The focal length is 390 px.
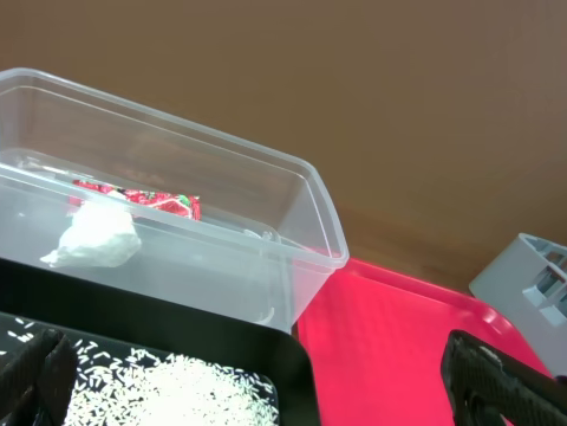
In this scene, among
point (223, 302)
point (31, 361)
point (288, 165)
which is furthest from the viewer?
point (288, 165)

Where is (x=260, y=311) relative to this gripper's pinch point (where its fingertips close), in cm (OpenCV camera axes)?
(-1.2, 4.4, 21.0)

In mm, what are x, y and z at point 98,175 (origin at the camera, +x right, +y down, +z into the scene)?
(-203, -41, 407)

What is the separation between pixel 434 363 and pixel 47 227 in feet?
1.203

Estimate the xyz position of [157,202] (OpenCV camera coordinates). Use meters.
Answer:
(-0.135, -0.011, 0.404)

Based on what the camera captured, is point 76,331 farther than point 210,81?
No

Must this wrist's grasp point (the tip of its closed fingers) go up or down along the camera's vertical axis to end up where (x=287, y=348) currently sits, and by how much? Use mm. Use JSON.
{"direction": "down", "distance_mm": 66}

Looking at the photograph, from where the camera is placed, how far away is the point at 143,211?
239 mm

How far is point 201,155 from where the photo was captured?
0.406 metres

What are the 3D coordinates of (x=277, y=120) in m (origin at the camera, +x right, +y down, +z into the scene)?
(-0.011, -0.141, 0.585)

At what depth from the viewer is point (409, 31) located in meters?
0.537

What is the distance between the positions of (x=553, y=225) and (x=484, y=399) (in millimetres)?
788

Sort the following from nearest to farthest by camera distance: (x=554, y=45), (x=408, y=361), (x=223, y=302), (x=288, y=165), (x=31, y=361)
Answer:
(x=31, y=361) → (x=223, y=302) → (x=408, y=361) → (x=288, y=165) → (x=554, y=45)

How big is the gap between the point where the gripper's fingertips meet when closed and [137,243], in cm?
18.3

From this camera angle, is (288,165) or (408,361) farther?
(288,165)

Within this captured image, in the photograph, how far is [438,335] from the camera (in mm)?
434

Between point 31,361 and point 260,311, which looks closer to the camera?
point 31,361

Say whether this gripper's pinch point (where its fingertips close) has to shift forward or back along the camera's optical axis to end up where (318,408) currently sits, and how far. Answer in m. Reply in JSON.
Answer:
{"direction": "forward", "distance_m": 0.158}

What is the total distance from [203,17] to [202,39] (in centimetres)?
2.8

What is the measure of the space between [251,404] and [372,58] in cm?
47.6

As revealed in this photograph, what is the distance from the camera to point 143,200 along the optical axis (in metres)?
0.399

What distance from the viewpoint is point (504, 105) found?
60.3 cm

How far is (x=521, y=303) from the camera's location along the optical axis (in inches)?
19.39

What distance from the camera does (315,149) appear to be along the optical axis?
61.4 centimetres

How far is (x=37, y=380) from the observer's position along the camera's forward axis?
0.251 feet

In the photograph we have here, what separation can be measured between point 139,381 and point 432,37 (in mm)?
552

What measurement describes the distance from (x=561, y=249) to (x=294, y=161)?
1.365ft
